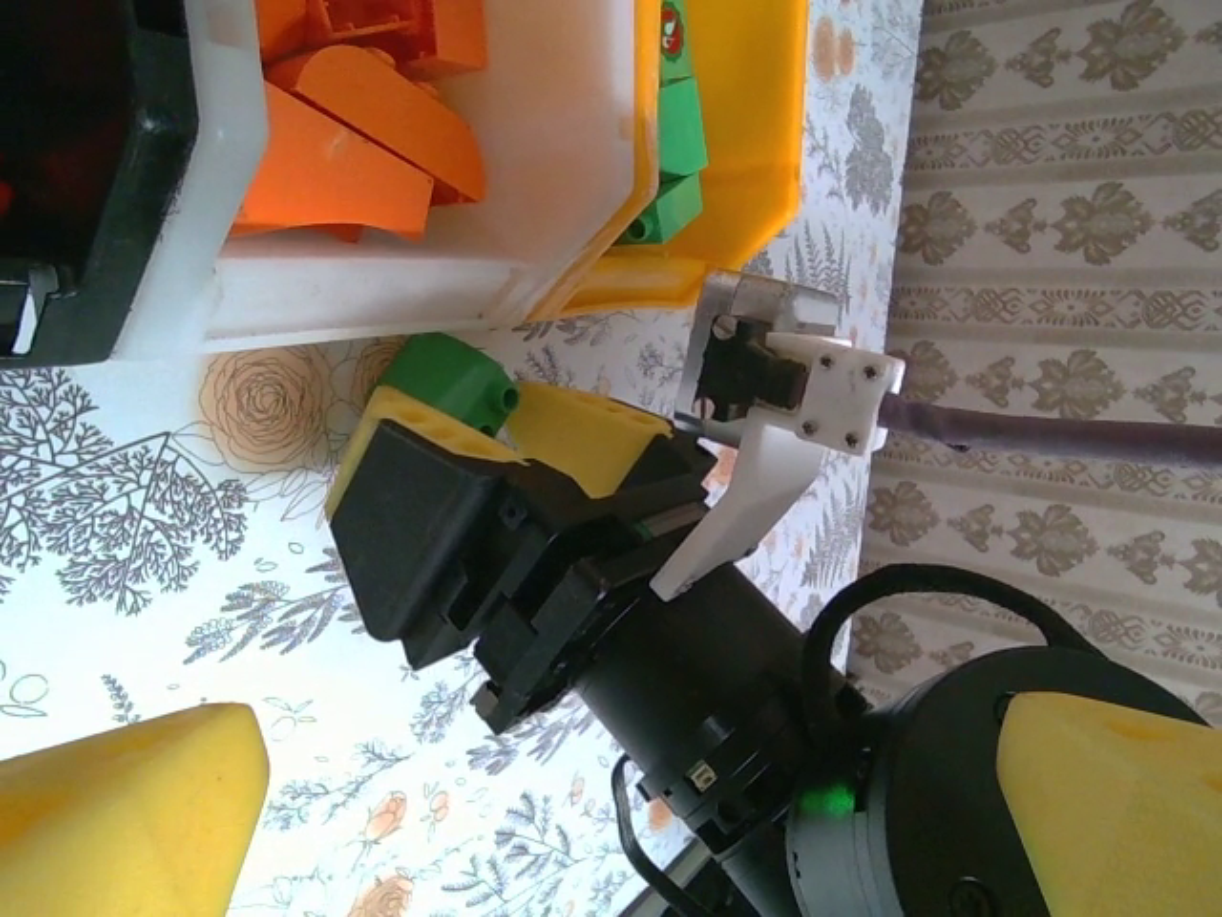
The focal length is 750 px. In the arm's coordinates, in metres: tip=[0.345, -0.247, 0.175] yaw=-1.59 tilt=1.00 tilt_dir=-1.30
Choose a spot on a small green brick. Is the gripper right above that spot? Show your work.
Small green brick: pixel (680, 125)
Spot straight below the gripper: (97, 533)
Error right in the image ≈ 0.178 m
Error up in the image ≈ 0.114 m
Image right, in the arm's axes = (cos(yaw), sin(yaw)) = (cos(-1.59), sin(-1.59)) = (-0.019, -1.000)
Image up, in the arm's axes = (-sin(yaw), cos(yaw)) = (1.000, -0.019)
Move = error right × image right + error up × image up = 0.178 × (-0.019, -1.000) + 0.114 × (1.000, -0.019) = (0.111, -0.180) m
Goal = tip + move = (0.345, -0.247) + (0.111, -0.180) = (0.456, -0.427) m
Length of the move = √(0.111² + (-0.180)²) = 0.211 m
Lined up (within 0.02 m)? 0.211 ≥ 0.02, so no
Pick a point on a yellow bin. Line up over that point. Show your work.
Yellow bin: pixel (749, 46)
Spot straight below the gripper: (97, 533)
Error right in the image ≈ 0.228 m
Error up in the image ≈ 0.152 m
Image right, in the arm's axes = (cos(yaw), sin(yaw)) = (cos(-1.59), sin(-1.59)) = (-0.019, -1.000)
Image up, in the arm's axes = (-sin(yaw), cos(yaw)) = (1.000, -0.019)
Move = error right × image right + error up × image up = 0.228 × (-0.019, -1.000) + 0.152 × (1.000, -0.019) = (0.148, -0.231) m
Goal = tip + move = (0.345, -0.247) + (0.148, -0.231) = (0.493, -0.478) m
Length of the move = √(0.148² + (-0.231)²) = 0.274 m
Already lined up (within 0.02 m)? 0.274 ≥ 0.02, so no
